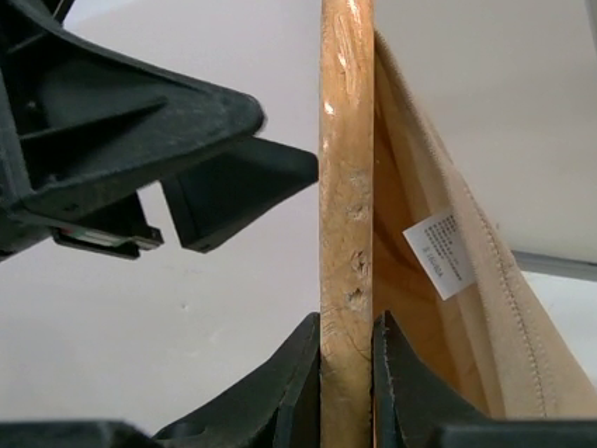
### Find the true width of the small white label.
About 1.5 centimeters.

### How long is the small white label at its longest point?
About 2.5 centimeters.

### What is the depth value of the small white label?
About 16.6 centimeters.

